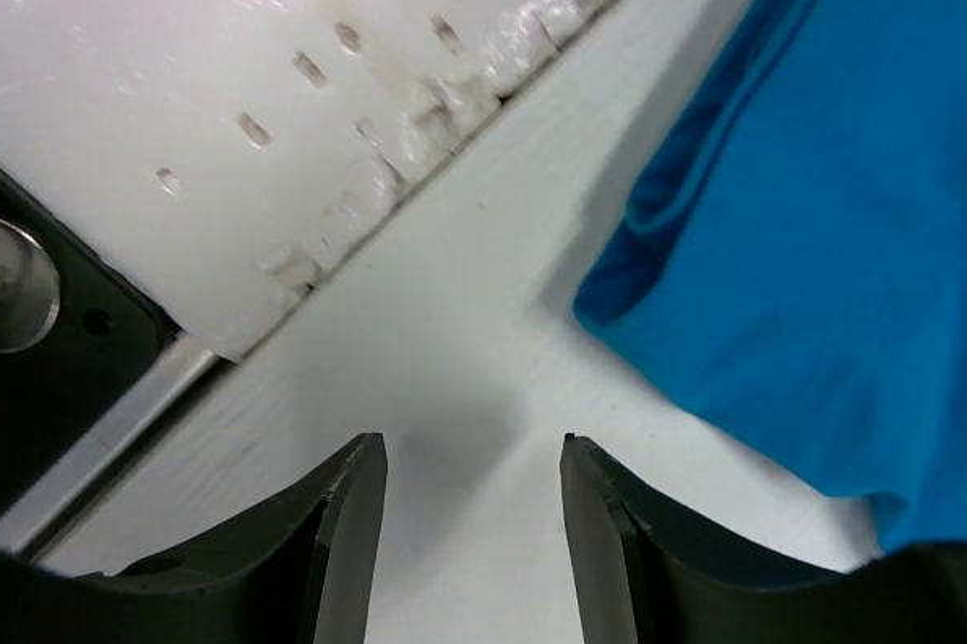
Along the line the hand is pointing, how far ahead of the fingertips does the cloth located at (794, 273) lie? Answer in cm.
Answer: About 4.1 cm
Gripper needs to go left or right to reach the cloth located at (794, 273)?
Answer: Right
